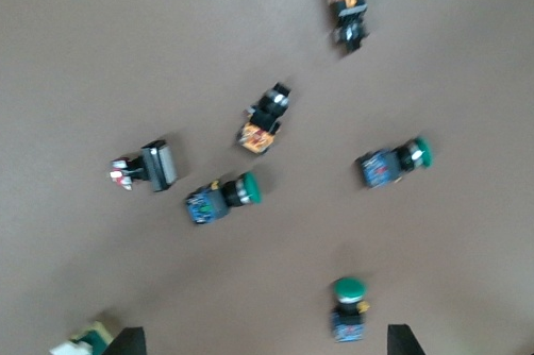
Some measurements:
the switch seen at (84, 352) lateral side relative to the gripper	Left.
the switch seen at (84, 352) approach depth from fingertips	27.9 cm.
